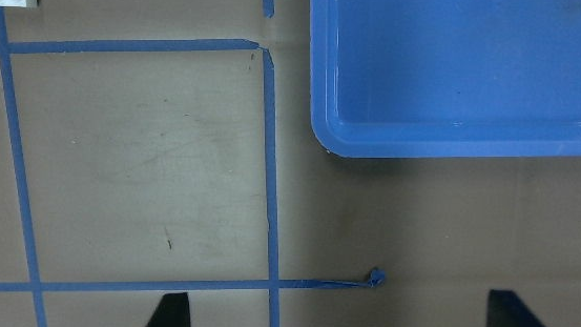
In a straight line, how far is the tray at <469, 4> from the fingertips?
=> approximately 34.2 cm
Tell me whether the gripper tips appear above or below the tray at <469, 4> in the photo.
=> below
